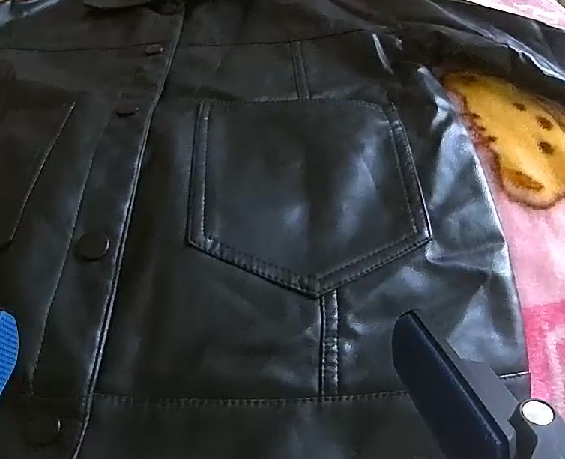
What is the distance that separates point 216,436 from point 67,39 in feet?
1.25

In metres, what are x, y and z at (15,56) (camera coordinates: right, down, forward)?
(-0.233, -0.152, 0.335)

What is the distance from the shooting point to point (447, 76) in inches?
13.85

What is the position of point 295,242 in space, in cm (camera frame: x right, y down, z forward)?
(0.7, 0.7, 23.2)

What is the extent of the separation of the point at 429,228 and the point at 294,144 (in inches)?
3.82

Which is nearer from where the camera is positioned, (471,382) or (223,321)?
(471,382)

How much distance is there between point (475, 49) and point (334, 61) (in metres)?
0.12

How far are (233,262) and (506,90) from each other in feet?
0.92

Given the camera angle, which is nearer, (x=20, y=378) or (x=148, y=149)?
(x=20, y=378)

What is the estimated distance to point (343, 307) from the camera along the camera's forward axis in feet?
0.69

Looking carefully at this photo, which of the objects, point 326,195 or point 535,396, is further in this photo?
point 326,195

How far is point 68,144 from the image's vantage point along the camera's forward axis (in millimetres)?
262

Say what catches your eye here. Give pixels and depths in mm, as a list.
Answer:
- black leather jacket (208,174): 256 mm

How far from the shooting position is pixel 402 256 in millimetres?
231

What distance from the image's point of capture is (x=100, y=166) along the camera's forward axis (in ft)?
0.83

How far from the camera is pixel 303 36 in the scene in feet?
1.25

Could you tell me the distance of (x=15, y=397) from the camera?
17.1cm

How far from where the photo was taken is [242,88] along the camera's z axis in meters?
0.33
